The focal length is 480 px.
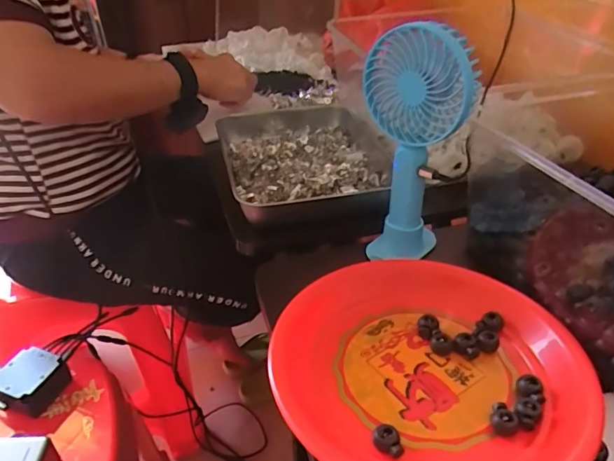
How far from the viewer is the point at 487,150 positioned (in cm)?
57.6

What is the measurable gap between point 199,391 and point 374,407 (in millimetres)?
1001

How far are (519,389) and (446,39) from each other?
0.900 feet

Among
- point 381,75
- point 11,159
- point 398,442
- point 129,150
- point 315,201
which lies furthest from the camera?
point 129,150

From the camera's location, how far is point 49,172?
2.275 feet

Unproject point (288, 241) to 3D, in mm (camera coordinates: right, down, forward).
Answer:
(-20, 12, 523)

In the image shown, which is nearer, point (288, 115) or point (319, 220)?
point (319, 220)

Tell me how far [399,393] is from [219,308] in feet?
1.675

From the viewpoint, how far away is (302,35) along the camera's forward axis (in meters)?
1.098

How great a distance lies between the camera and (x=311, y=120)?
724 mm

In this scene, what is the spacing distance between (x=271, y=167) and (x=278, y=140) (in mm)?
75

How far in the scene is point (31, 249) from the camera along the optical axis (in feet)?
2.392

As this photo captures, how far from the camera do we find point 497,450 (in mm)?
313

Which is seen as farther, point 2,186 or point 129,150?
point 129,150

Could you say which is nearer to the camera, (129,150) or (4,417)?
(4,417)

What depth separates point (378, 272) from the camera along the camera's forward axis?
444 mm

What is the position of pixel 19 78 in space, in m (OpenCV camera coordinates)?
(-0.303, -0.160, 0.506)

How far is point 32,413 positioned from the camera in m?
0.676

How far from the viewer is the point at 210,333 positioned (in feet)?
4.112

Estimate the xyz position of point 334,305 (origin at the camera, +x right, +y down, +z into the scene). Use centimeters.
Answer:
(2.4, 6.5, 41.7)

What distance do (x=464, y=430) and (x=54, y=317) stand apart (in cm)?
72.0

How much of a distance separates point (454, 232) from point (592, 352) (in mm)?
196

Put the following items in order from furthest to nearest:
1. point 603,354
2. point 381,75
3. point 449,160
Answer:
point 449,160 > point 381,75 > point 603,354
